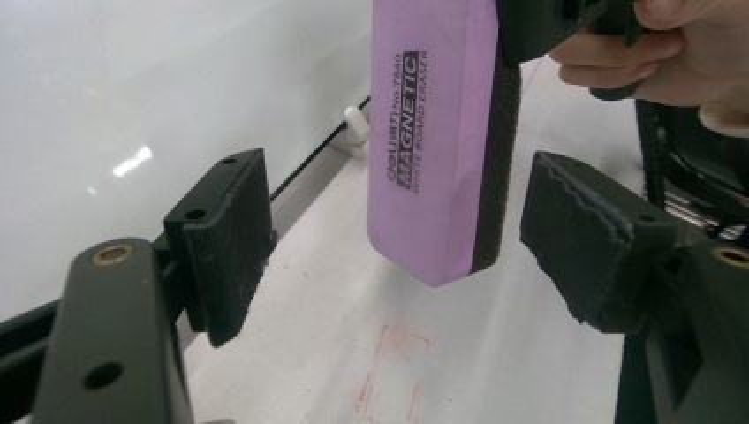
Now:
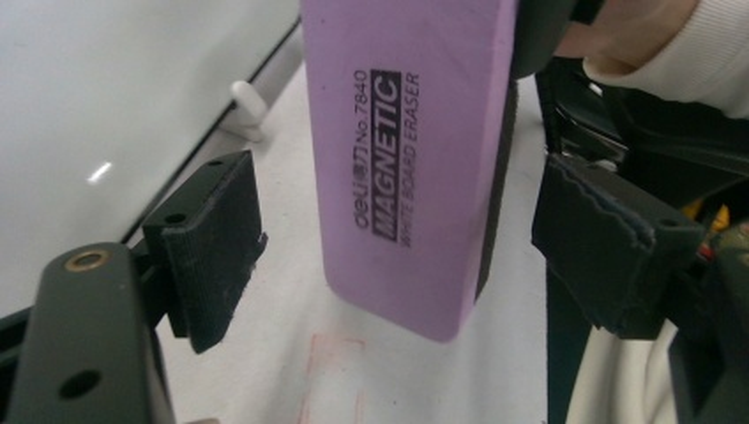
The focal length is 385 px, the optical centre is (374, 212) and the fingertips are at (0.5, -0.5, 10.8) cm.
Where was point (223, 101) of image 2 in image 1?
[337, 122]
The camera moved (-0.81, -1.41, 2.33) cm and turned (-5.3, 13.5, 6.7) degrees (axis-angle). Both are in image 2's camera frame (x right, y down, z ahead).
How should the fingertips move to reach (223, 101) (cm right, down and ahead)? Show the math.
In image 1: (337, 122)
Lens distortion: small
Without the rotation = (337, 122) rotated by (5.3, -13.5, -6.7) degrees = (226, 88)
Disparity in y = 88 - 101 = -13 px
Pixels from centre = 88 - 212 = -124 px
Depth = (focal length · move down - pixels from centre · move ahead) / disparity = (385 · (-1.41) - (-124) · 2.33) / (-13) = (-542.85 - (-288.92)) / (-13) = -253.93 / (-13) = 19.5 cm
Right of the camera = (x - centre x) · depth / focal length = (223 - 374) · 19.5 / 385 = -7.6 cm
Down from the camera = (y - centre y) · depth / focal length = (101 - 212) · 19.5 / 385 = -5.6 cm
Offset = (right, down, depth) - fingertips = (-7.6, -5.6, 19.5) - (0.5, -0.5, 10.8) = (-8.1, -5.1, 8.7) cm
Between the fingers? no
